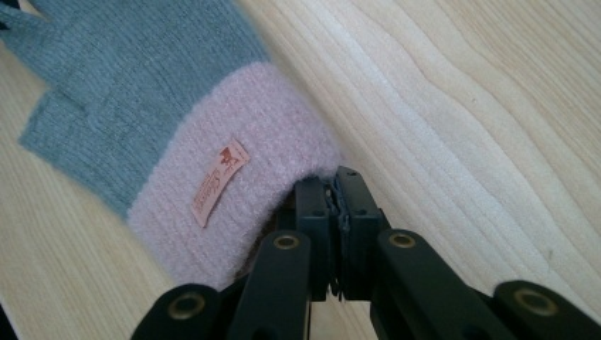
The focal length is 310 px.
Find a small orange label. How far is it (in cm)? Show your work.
Position in the image: (218, 182)
Endpoints: (194, 218), (240, 146)
Size in the image = sqrt((240 - 194)**2 + (218 - 146)**2) = 85 px
Physical size ~ 3.2 cm
Depth = focal length * physical size / size in the image = 310 * 3.2 / 85 = 11.7 cm
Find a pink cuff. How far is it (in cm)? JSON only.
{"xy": [213, 218], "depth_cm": 11.1}
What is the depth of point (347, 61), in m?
0.150
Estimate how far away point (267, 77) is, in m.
0.131
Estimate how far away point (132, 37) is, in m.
0.142
